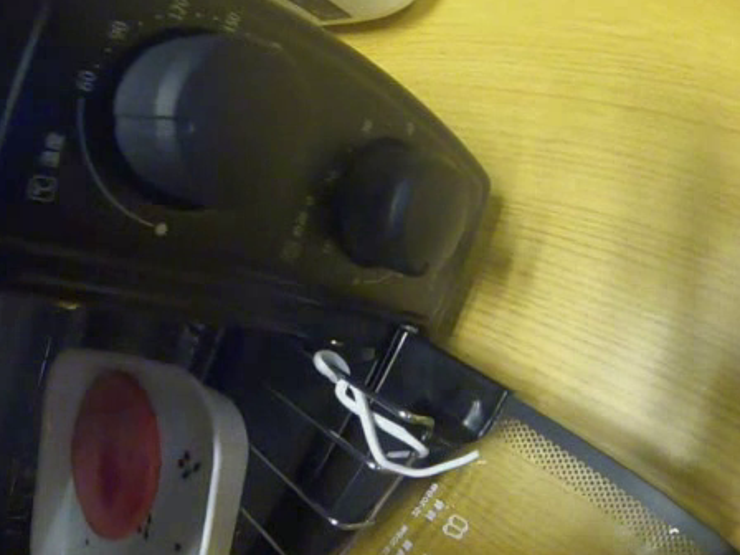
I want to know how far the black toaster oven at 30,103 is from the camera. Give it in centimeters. 6.9 cm.
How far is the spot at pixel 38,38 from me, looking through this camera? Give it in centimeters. 6.6 cm.
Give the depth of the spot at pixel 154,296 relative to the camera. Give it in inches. 4.1 in.
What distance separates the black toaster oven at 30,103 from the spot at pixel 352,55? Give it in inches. 3.2 in.
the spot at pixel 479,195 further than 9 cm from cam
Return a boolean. True
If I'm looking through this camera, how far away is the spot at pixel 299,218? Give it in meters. 0.127 m.
